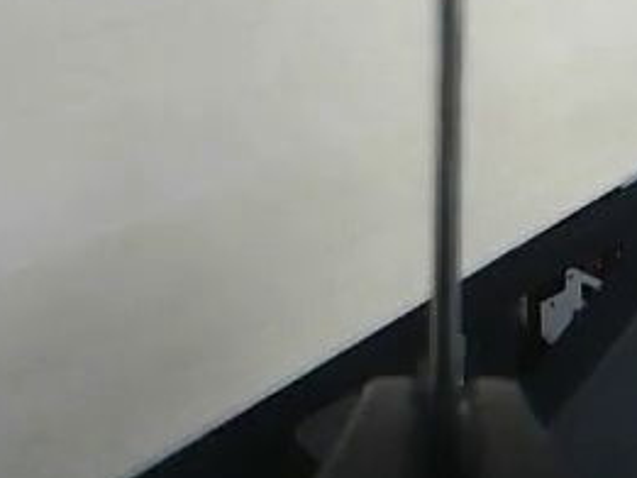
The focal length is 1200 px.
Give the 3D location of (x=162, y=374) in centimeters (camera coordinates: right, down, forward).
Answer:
(-2.7, 2.3, 21.7)

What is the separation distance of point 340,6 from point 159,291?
70 millimetres

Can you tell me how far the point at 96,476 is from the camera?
209mm

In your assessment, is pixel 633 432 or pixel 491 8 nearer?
pixel 491 8

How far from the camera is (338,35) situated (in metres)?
0.242

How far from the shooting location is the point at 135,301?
21.0cm

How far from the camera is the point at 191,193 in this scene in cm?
21.6

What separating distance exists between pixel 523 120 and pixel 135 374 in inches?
5.23

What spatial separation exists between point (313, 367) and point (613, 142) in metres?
0.137

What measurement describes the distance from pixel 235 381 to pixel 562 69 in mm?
135

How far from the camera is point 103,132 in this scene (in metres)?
0.200

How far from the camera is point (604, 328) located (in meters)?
0.414

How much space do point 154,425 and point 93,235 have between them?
3.8cm

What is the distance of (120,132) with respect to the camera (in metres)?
0.203

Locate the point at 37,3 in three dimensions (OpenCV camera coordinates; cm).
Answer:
(-4.3, -3.6, 18.7)

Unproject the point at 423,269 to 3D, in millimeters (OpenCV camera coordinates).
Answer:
(24, 7, 275)

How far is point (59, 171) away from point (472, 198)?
121 millimetres

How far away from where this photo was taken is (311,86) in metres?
0.237

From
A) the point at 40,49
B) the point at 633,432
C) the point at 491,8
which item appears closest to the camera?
the point at 40,49

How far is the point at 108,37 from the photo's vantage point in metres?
0.198

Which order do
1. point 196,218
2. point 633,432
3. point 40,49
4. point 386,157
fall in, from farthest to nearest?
point 633,432 > point 386,157 > point 196,218 > point 40,49

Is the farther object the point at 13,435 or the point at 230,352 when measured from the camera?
the point at 230,352
